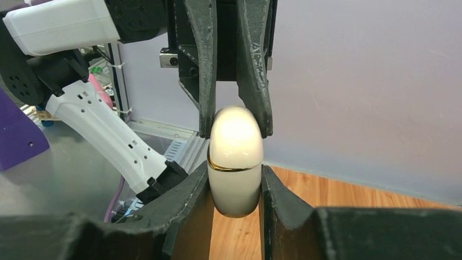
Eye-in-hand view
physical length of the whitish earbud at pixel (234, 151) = 4.8 cm
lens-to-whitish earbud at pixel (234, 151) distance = 10.1 cm
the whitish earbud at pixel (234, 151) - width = 2.1 cm
